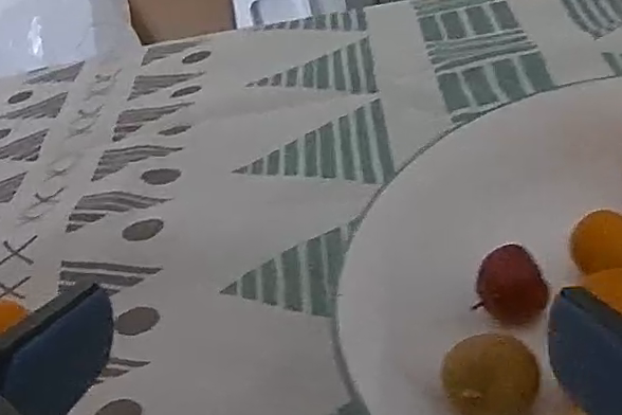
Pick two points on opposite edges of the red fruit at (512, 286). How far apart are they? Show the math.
True size ≈ 2.2 cm
Edges: (487, 312), (536, 262)
Size in the image = √((536 - 487)² + (312 - 262)²) = 70 px
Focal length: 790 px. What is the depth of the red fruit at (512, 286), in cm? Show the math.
Distance from the camera = focal length × true size / size in the image = 790 × 2.2 / 70 = 24.8 cm
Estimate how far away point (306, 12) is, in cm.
173.4
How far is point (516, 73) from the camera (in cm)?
38.3
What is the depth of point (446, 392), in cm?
20.6
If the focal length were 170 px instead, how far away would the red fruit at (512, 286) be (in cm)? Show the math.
Distance from the camera = focal length × true size / size in the image = 170 × 2.2 / 70 = 5.3 cm
